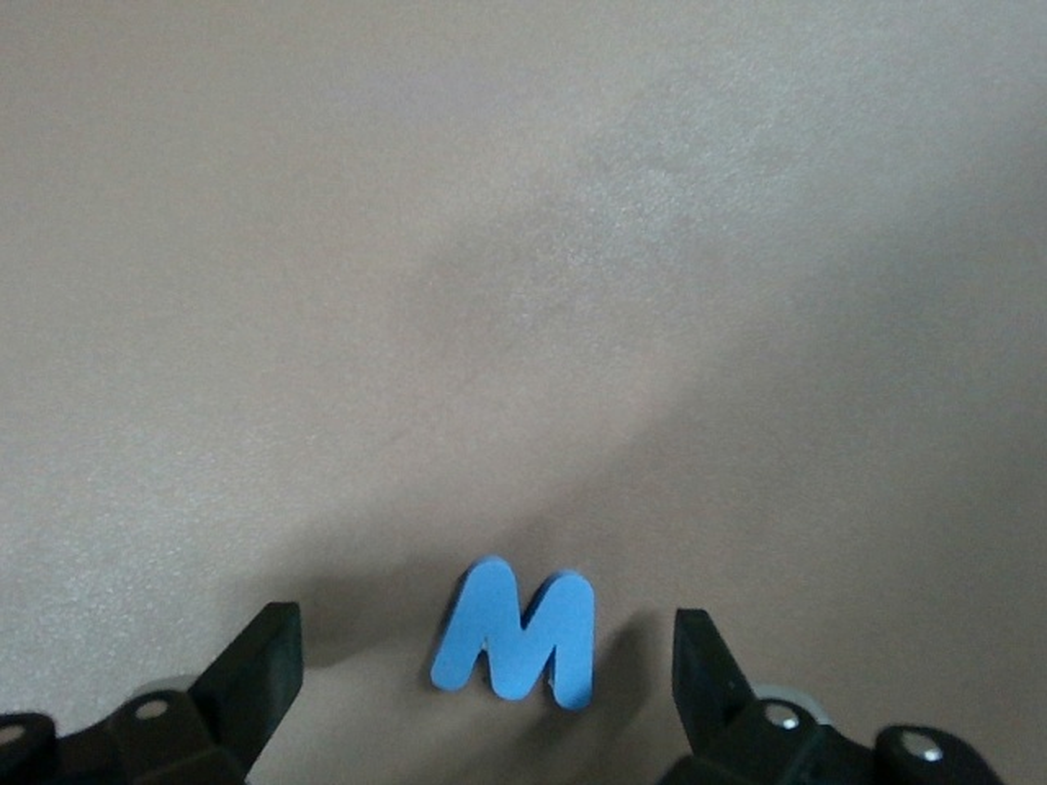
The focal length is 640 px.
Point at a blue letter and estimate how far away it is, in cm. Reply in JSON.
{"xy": [558, 630], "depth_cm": 15.1}
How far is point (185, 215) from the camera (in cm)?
15.0
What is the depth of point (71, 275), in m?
0.147
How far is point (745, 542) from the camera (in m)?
0.163
